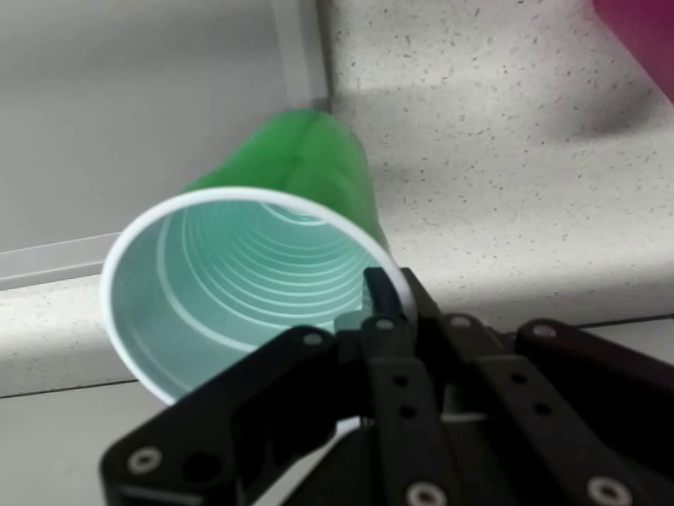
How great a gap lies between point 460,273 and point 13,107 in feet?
1.033

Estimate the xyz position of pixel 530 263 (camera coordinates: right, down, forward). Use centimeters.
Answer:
(14.6, 0.8, 40.2)

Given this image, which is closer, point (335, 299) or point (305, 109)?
point (335, 299)

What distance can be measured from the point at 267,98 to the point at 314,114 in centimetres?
3.8

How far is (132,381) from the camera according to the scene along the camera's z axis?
1.466ft

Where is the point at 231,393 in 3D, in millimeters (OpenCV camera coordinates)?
(-21, 27, 99)

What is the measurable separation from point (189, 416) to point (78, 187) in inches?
9.89

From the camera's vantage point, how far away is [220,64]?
0.846ft

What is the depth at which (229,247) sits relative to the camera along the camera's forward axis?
0.724ft

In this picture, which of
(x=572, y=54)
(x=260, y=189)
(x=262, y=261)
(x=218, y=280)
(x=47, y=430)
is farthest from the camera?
(x=47, y=430)

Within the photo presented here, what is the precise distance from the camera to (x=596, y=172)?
1.142ft

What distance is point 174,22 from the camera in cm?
24.0

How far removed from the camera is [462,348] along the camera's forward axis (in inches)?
4.59

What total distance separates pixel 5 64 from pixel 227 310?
172 mm

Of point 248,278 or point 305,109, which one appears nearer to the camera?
point 248,278

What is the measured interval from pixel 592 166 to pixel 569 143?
3.0 centimetres

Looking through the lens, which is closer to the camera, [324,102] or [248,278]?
[248,278]

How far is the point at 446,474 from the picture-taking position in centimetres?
7.5

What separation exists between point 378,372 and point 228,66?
20.9 centimetres

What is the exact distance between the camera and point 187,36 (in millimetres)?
245

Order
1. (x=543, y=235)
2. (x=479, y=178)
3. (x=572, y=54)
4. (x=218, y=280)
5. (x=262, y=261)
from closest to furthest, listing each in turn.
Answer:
(x=218, y=280) < (x=262, y=261) < (x=572, y=54) < (x=479, y=178) < (x=543, y=235)

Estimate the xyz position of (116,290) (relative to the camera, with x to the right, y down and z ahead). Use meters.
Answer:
(-0.067, 0.011, 0.151)

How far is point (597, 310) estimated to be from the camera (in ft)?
1.499
